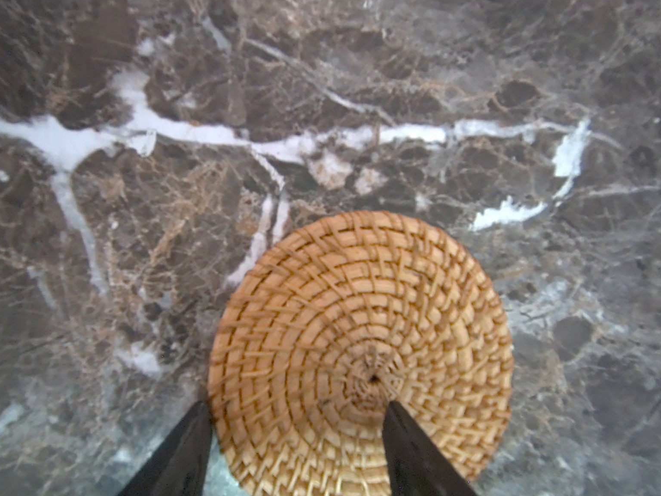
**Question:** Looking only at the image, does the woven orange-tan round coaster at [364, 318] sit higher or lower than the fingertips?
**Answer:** Higher

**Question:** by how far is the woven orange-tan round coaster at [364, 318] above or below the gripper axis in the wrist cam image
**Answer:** Up: 0.027 meters

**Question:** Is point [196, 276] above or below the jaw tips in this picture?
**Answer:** Above

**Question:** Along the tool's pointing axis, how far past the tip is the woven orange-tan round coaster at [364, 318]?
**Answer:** 0.015 meters

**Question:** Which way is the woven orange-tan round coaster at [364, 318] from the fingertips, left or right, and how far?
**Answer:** Right: 0.024 meters

